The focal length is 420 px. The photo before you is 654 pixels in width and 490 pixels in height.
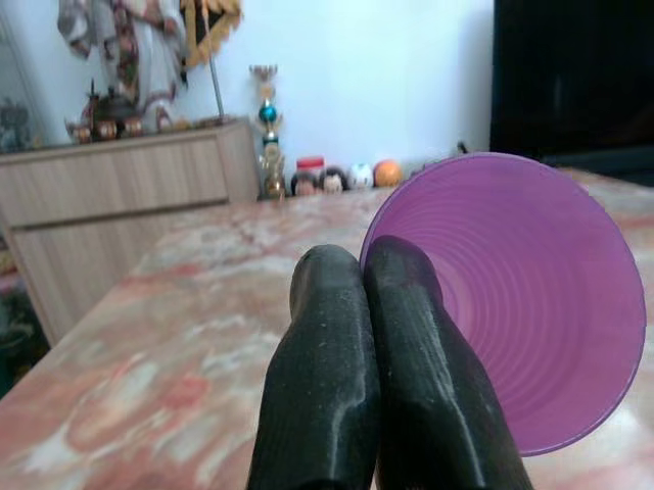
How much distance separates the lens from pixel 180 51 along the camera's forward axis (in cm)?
134.9

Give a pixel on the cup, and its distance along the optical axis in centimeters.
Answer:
(521, 297), 13.7 centimeters

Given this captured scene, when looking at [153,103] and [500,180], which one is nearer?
[500,180]

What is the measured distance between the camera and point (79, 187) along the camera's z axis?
100.9cm

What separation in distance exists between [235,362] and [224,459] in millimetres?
105

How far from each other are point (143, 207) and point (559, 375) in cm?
107.1

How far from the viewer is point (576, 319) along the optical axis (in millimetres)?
119

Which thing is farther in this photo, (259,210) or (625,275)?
(259,210)

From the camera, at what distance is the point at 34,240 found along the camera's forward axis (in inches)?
41.76

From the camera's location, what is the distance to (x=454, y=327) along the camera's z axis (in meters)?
0.069

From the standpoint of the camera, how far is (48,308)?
1145 millimetres

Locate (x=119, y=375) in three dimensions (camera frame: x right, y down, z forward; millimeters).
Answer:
(-186, 113, 369)

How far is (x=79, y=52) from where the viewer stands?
1.250 m

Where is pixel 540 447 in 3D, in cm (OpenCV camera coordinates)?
(5.1, 4.8, 9.9)

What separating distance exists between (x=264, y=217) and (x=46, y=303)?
2.464 ft

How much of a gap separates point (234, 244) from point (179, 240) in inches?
4.90

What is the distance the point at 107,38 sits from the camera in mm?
1220

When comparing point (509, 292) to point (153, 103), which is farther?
point (153, 103)
